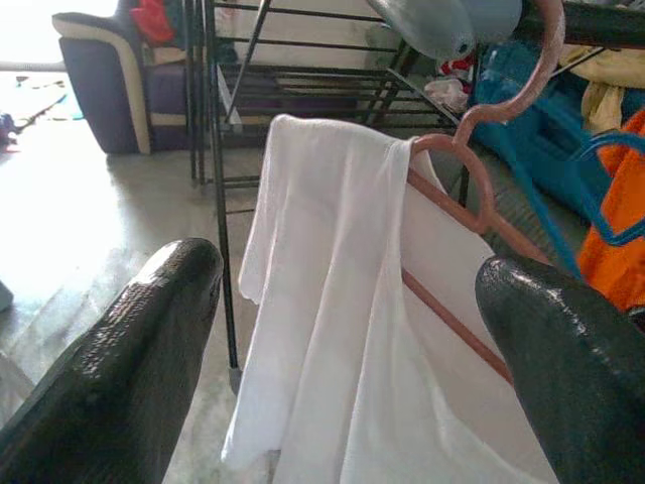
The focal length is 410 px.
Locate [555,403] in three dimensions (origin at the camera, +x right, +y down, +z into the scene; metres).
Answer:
(0.039, 0.027, 0.069)

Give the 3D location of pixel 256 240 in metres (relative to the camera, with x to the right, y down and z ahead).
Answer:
(-0.069, -0.002, 0.414)

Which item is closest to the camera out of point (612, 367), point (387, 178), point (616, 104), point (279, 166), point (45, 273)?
point (612, 367)

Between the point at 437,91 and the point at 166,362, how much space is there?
4.164ft

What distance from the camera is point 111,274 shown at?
103.8 cm

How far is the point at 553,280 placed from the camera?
0.259 feet

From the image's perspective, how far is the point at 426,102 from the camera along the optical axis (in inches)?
38.03

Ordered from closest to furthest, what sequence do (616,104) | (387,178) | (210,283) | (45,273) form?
(210,283), (387,178), (616,104), (45,273)

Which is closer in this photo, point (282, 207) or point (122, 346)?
point (122, 346)

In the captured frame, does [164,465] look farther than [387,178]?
No

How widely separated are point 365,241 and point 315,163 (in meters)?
0.07

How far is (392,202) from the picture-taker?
27.7 cm

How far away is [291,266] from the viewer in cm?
37.0

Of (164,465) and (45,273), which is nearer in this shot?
(164,465)

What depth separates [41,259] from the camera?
3.419 feet

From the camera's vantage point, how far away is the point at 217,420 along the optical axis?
31.93 inches

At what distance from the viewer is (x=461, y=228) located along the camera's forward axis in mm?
259

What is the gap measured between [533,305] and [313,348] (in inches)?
11.29

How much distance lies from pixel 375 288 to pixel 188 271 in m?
0.23

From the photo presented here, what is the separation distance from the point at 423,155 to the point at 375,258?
0.265 ft

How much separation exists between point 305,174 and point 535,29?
0.618 feet

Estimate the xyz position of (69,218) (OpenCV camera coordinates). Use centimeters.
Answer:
(-73.3, -7.1, 117.0)

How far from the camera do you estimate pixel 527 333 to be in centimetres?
8.0
